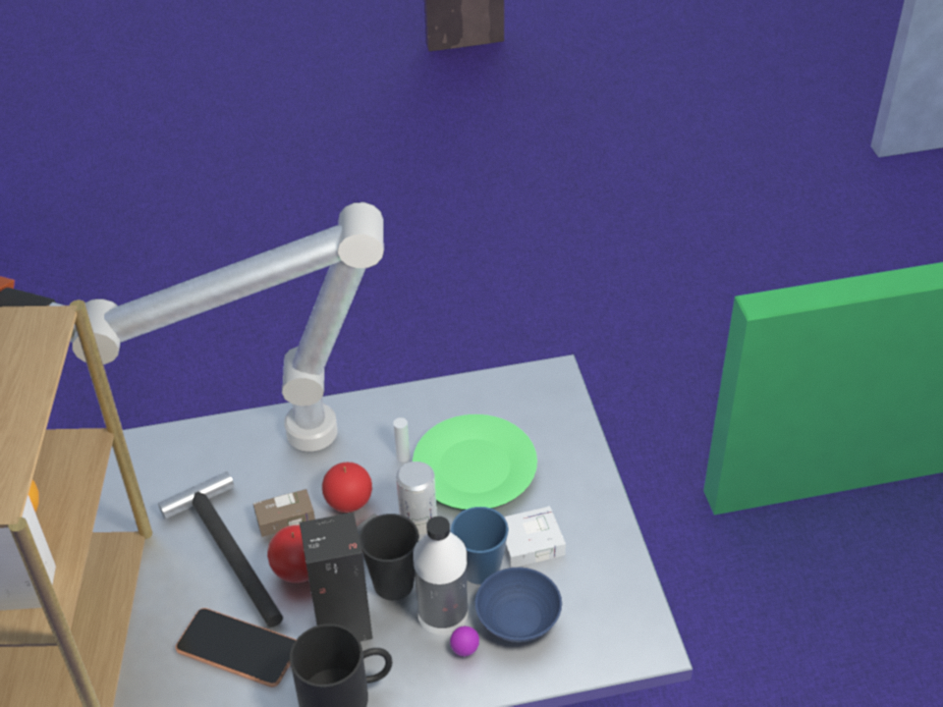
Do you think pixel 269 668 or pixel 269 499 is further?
pixel 269 499

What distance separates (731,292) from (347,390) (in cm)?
106.5

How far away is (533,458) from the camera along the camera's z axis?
2.08 metres

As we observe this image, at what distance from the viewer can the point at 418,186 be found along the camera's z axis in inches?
159.64

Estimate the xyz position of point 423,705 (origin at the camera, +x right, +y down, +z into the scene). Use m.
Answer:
(-0.062, 0.458, 1.804)

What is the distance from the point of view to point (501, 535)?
1922 millimetres

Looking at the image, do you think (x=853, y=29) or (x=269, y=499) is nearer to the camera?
(x=269, y=499)

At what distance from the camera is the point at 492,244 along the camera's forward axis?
3864 millimetres

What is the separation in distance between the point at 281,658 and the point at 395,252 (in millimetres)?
2115

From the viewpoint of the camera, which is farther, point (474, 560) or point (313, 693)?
point (474, 560)

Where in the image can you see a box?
[283, 512]

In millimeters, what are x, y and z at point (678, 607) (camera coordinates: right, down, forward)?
(449, 551, 3009)

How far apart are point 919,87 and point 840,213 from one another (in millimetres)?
429

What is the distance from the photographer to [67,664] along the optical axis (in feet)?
5.34

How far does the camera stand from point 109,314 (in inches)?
73.09

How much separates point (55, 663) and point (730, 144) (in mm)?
2870

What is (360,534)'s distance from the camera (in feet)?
6.13

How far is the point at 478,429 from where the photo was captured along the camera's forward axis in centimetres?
212.6
